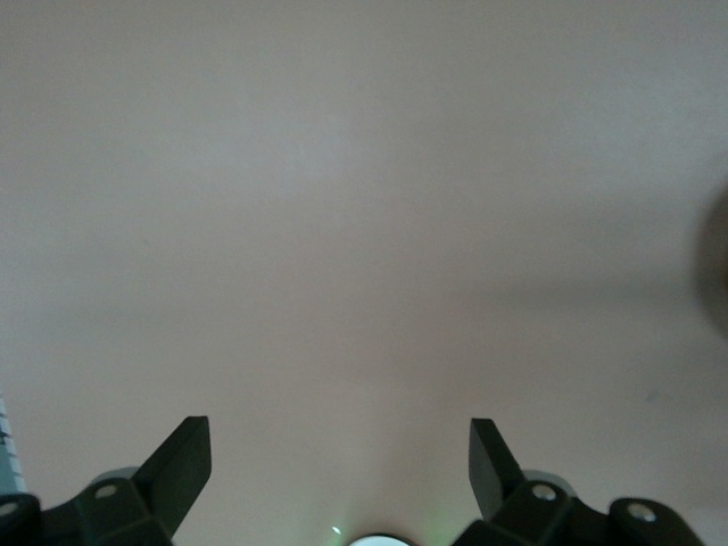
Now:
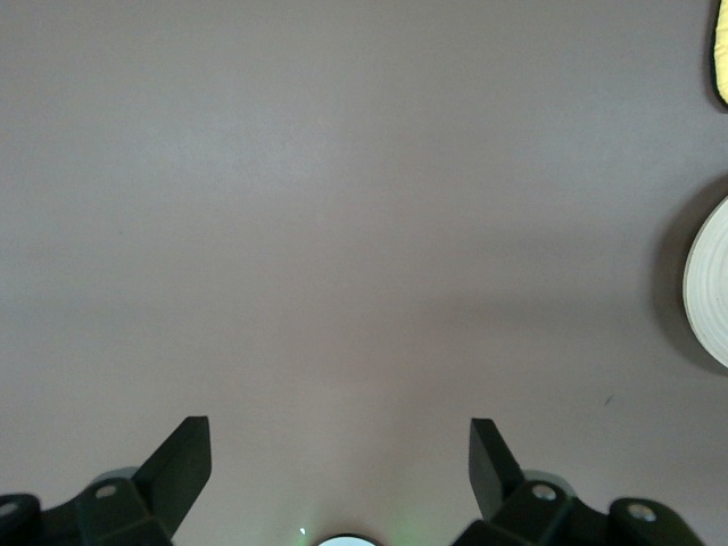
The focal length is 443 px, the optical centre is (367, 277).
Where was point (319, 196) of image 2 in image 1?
[334, 194]
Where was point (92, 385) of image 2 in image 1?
[128, 390]
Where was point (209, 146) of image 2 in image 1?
[224, 151]
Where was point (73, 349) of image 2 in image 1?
[108, 356]
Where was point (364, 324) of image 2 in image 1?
[387, 323]
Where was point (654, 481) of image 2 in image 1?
[708, 481]
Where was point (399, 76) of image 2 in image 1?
[410, 66]
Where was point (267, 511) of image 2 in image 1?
[301, 510]
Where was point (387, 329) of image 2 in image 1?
[411, 327]
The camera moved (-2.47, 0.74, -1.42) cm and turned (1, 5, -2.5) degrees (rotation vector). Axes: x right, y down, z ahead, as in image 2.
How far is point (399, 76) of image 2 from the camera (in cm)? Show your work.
Match in image 1: (410, 66)
Lens distortion: small
With the camera's turn undone = (410, 66) rotated by (-1, -5, 2.5) degrees = (380, 78)
Shift in x = 380 − 399 = -19 px
Pixels from centre = 380 − 367 = 13 px
Depth = (focal length × move right − pixels from centre × move ahead) / shift = (443 × (-2.47) − 13 × (-1.42)) / (-19) = (-1094.21 − (-18.46)) / (-19) = -1075.75 / (-19) = 56.6 cm
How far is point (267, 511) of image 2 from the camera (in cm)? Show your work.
Match in image 1: (301, 510)
Lens distortion: small
With the camera's turn undone = (301, 510) rotated by (-1, -5, 2.5) degrees = (249, 520)
Shift in x = 249 − 267 = -18 px
Pixels from centre = 249 − 367 = -118 px
Depth = (focal length × move right − pixels from centre × move ahead) / shift = (443 × (-2.47) − (-118) × (-1.42)) / (-18) = (-1094.21 − 167.56) / (-18) = -1261.77 / (-18) = 70.1 cm
